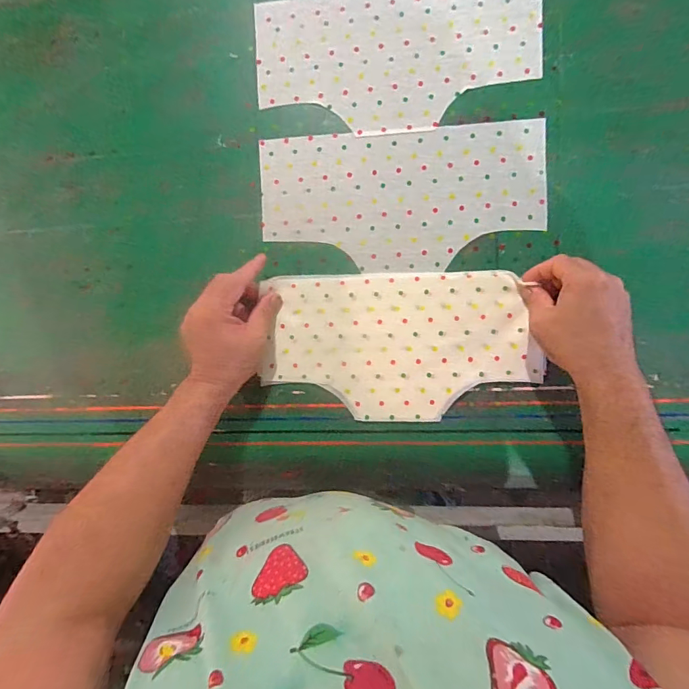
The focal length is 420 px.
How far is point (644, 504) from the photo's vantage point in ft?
1.14

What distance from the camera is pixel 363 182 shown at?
1.597 feet

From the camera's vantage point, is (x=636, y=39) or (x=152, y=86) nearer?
(x=636, y=39)

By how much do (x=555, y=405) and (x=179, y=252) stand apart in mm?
477

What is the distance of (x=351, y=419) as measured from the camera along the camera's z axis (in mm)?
496

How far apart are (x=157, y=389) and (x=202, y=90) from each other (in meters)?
0.38

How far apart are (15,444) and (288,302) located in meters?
0.43

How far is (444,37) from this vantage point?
0.48 meters

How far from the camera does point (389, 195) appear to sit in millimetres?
485

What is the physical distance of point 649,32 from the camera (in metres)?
0.45

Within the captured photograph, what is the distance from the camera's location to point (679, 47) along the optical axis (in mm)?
448

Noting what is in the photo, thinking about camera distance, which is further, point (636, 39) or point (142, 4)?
point (142, 4)

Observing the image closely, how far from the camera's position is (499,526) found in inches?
19.77

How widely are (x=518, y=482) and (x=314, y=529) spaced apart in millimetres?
266

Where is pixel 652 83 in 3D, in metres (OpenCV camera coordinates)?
(0.337, -0.285, 0.455)

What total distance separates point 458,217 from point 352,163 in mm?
139

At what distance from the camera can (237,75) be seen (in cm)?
50.3

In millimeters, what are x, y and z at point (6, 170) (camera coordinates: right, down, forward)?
(-441, -227, 543)

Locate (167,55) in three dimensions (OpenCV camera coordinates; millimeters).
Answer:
(-218, -356, 513)

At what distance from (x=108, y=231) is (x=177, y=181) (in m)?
0.11
